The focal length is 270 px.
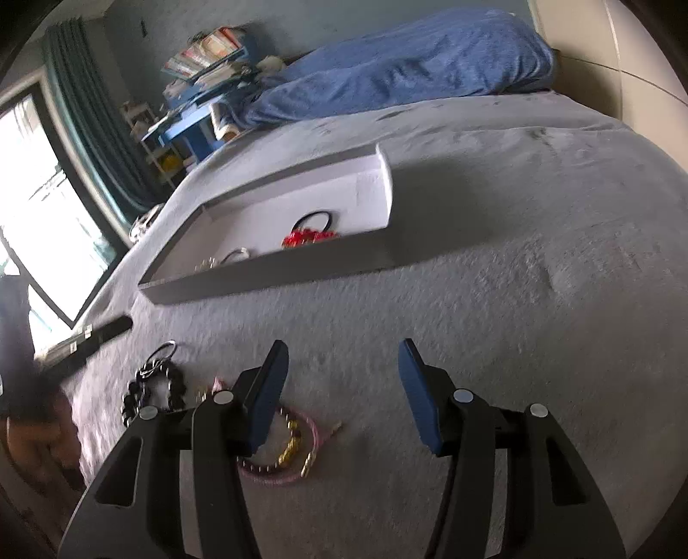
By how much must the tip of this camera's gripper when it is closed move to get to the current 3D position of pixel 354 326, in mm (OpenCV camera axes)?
(8, -8, 39)

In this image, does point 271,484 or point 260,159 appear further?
point 260,159

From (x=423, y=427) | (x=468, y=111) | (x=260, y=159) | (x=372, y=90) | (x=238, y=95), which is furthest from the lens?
(x=238, y=95)

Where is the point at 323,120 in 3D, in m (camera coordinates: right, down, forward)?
(-0.061, -0.560, 0.790)

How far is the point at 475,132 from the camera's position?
0.354 meters

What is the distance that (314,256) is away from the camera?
0.189 m

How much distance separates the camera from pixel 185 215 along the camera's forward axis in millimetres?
487

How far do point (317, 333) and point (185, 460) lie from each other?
0.132 meters

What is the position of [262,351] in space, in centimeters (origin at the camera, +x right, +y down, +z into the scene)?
(-5.5, 4.9, 17.6)

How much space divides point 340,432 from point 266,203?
321 millimetres

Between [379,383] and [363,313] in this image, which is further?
[363,313]

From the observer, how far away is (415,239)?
0.208 meters

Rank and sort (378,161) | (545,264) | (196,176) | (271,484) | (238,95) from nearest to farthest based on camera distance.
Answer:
(271,484) → (545,264) → (378,161) → (196,176) → (238,95)

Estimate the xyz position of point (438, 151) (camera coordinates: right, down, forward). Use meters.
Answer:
(0.139, -0.187, 0.326)

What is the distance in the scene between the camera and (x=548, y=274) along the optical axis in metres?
0.141

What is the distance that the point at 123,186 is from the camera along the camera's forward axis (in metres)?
1.370

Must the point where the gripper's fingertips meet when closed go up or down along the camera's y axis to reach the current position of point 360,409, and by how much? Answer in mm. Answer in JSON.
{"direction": "down", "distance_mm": 30}

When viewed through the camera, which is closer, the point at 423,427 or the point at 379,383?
the point at 423,427

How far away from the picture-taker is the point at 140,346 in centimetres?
22.9

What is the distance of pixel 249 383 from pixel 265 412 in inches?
0.47

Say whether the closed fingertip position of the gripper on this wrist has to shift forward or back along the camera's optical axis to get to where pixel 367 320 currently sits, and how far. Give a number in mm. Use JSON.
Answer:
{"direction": "forward", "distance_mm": 39}

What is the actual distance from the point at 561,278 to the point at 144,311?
43.9cm

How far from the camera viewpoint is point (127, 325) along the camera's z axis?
0.615 feet

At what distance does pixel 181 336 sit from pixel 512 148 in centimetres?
46.6

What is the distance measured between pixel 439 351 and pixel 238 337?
146 mm

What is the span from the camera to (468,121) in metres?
0.409

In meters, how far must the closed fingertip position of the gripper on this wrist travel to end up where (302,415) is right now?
0.043
